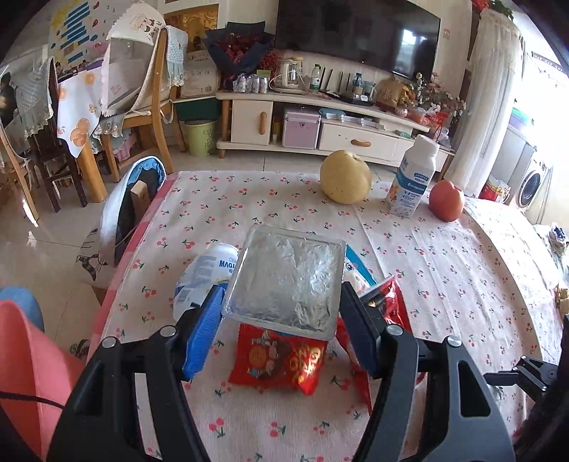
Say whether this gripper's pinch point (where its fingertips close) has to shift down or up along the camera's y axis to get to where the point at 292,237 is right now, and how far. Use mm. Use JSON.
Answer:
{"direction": "up", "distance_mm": 31}

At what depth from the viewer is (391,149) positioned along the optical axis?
4.263 ft

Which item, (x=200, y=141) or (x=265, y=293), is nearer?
(x=265, y=293)

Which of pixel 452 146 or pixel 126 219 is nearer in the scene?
pixel 126 219

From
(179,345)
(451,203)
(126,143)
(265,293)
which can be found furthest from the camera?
(126,143)

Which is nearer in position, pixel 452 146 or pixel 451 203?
pixel 451 203

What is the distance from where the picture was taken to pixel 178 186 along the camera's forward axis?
0.331 m

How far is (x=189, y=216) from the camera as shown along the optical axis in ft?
0.911

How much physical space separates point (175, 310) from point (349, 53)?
1.674m

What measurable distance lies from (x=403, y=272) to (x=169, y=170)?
133.0 cm

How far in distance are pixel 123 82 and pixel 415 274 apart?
1.432 metres

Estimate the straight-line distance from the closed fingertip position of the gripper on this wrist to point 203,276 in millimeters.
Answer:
89

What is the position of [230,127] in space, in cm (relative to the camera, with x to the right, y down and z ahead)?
(-31.8, -65.9, 123.8)

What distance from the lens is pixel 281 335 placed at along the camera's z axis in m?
0.156

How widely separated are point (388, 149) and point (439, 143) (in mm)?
497

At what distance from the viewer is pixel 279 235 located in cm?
14.0

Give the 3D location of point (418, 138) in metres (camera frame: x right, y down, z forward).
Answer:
(0.202, -0.139, 0.254)

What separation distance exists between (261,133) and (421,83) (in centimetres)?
130.3

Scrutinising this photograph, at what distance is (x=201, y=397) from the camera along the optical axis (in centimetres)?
12.7

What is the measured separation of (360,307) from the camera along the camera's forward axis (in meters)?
0.090

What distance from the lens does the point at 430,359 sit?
0.055 meters

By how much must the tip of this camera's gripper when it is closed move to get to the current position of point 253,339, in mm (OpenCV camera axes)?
(-22, 52, 29)

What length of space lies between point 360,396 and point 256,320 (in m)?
0.126

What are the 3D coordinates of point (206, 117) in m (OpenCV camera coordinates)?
(-0.481, -0.742, 1.206)

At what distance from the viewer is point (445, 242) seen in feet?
0.947

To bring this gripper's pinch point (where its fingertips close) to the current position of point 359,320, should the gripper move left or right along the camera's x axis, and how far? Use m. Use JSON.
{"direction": "right", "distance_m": 0.033}

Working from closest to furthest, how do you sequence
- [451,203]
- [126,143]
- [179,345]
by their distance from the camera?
1. [179,345]
2. [451,203]
3. [126,143]
